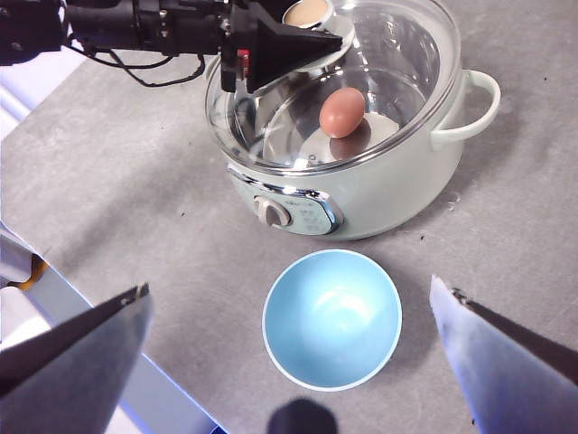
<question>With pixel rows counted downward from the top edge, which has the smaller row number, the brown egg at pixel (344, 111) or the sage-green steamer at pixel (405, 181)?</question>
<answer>the brown egg</answer>
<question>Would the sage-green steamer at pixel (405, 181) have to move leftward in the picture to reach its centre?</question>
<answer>yes</answer>
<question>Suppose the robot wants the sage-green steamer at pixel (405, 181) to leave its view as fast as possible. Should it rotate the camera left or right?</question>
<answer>left</answer>
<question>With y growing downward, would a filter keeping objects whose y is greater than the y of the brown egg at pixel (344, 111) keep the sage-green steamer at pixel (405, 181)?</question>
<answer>yes</answer>
